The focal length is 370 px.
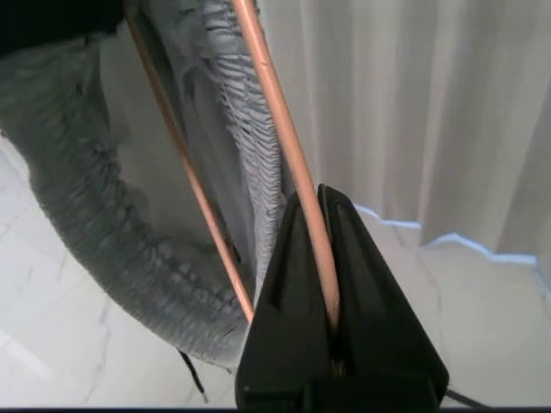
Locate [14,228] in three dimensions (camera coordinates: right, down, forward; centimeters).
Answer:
(-125.7, 10.8, 180.1)

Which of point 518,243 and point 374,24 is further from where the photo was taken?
point 518,243

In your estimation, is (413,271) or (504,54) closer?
(504,54)

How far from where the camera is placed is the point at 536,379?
983 millimetres

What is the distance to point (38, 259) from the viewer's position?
5.326 ft

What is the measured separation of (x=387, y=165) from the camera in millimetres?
1318

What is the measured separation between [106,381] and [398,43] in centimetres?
135.3

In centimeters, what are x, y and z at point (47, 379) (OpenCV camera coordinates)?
(-73.6, 55.9, 120.4)

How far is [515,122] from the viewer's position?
97.7 centimetres

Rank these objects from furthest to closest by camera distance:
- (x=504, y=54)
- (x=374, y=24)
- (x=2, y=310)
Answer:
(x=2, y=310) → (x=374, y=24) → (x=504, y=54)

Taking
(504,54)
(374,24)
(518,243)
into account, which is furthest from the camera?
(518,243)

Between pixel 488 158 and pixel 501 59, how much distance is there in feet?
0.980

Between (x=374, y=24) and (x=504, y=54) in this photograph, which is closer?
(x=504, y=54)

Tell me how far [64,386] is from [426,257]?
128.7 centimetres

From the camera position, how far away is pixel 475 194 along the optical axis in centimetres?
119.3

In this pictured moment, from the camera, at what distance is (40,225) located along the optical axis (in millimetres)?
1806

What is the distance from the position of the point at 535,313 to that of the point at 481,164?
1.619 ft

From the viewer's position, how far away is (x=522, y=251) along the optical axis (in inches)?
48.37

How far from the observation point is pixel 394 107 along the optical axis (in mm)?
1161

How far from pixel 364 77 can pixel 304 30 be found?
0.237 meters

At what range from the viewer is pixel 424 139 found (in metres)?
1.178

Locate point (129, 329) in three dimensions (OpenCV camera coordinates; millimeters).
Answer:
(-516, 436, 1317)

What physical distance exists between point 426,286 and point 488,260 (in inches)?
9.84
